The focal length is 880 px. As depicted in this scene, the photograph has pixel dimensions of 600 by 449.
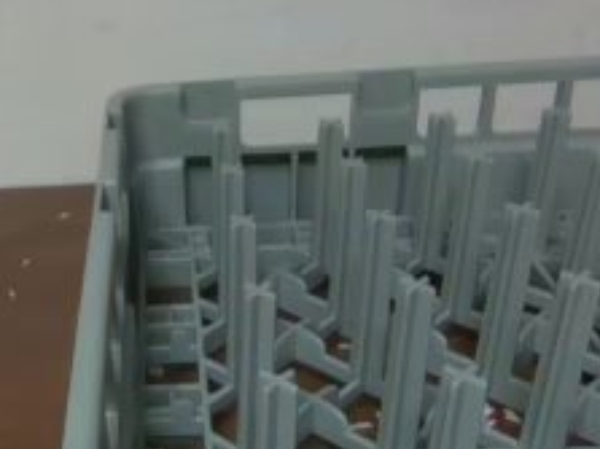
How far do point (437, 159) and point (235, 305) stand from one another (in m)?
0.137

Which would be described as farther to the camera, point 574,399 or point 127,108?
point 127,108

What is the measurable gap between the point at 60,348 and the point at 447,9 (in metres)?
0.325

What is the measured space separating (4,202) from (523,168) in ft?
1.036

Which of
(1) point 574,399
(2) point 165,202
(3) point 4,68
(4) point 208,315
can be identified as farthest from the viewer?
(3) point 4,68

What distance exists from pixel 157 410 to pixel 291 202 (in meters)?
0.166

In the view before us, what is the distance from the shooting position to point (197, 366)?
0.392 m

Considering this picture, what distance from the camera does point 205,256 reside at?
476 millimetres

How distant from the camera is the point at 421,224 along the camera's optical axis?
19.03 inches

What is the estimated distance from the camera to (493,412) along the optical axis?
0.384m

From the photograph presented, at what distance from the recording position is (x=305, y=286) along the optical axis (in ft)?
1.530

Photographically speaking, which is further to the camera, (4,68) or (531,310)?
(4,68)

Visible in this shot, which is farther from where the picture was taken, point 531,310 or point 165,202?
point 165,202

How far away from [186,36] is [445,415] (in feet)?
1.212

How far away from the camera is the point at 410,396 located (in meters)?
0.324

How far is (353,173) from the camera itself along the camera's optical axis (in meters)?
0.448

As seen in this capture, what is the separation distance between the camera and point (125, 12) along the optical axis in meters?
0.555

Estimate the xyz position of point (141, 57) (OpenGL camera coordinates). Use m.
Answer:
(-0.103, 0.108, -0.569)

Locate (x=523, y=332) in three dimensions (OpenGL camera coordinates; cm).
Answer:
(9.4, -4.8, -41.6)

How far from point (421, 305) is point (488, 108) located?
0.667ft

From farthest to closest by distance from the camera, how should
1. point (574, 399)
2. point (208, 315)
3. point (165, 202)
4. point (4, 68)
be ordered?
point (4, 68)
point (165, 202)
point (208, 315)
point (574, 399)

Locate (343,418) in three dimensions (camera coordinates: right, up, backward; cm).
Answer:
(1.6, -7.6, -35.1)

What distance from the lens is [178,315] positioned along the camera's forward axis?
433 millimetres
